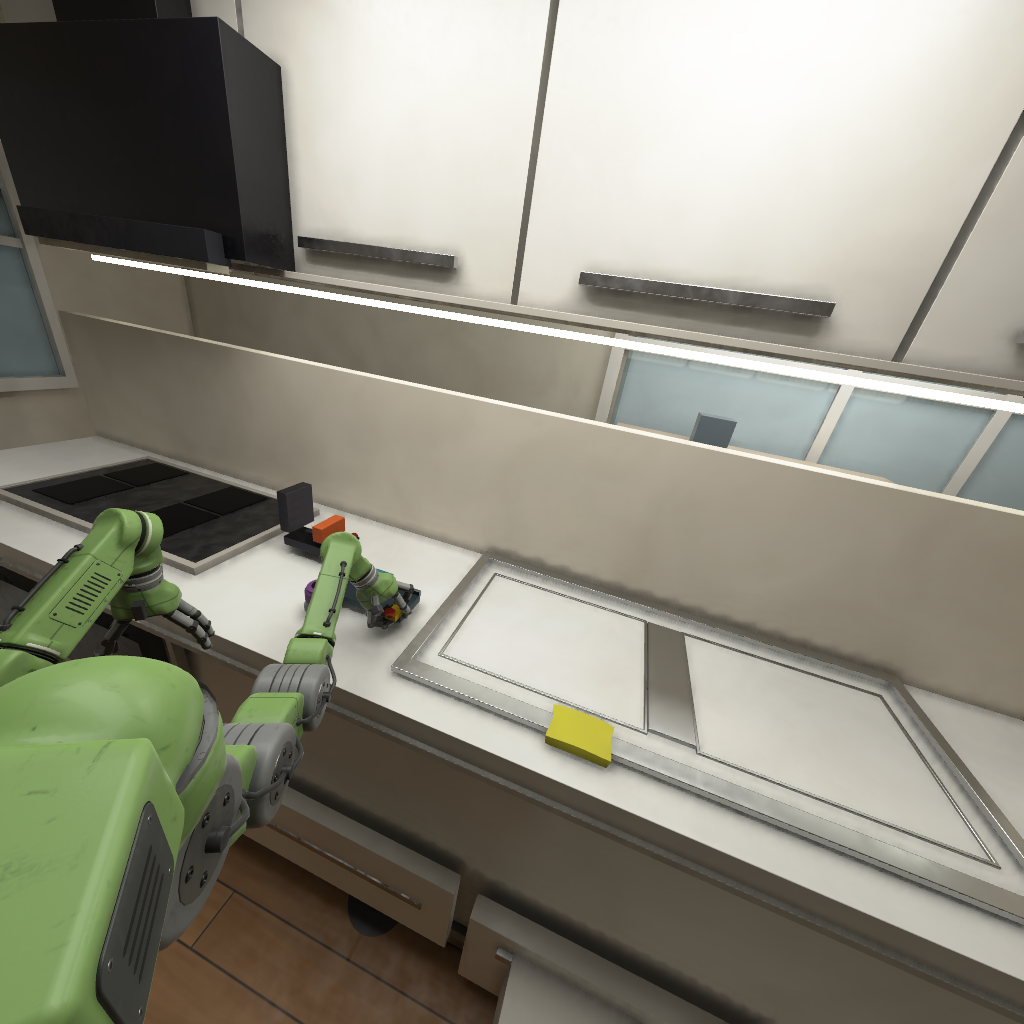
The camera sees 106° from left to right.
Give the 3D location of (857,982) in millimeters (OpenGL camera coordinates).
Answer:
(641, -873, -717)

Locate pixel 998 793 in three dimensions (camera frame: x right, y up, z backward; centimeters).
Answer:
(104.3, -60.3, -82.9)

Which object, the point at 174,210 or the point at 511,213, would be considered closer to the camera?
the point at 511,213

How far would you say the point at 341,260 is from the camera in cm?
122.2

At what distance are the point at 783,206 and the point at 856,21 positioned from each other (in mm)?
292

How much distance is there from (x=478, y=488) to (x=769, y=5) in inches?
48.74

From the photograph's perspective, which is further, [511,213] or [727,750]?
[511,213]

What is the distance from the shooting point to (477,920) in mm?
922

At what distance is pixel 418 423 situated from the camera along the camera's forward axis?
1.278m

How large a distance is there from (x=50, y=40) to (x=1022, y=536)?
9.247 feet

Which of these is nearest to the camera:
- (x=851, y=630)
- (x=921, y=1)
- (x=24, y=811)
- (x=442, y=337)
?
(x=24, y=811)

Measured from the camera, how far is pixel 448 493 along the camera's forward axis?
4.395 ft

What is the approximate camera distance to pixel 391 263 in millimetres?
1178

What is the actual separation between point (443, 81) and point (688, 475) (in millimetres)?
1193

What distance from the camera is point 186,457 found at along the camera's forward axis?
1686mm

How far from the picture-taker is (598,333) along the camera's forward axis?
1.898m

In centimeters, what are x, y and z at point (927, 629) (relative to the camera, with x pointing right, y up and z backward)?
(110.8, -31.3, -103.1)

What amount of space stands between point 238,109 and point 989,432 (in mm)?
2810

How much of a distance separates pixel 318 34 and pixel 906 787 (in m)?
2.284

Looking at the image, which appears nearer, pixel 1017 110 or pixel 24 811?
pixel 24 811

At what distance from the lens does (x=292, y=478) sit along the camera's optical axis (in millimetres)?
1539

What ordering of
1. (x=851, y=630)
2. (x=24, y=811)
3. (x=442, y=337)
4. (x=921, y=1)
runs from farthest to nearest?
(x=442, y=337), (x=851, y=630), (x=921, y=1), (x=24, y=811)

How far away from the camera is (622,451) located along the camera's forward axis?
1109 mm
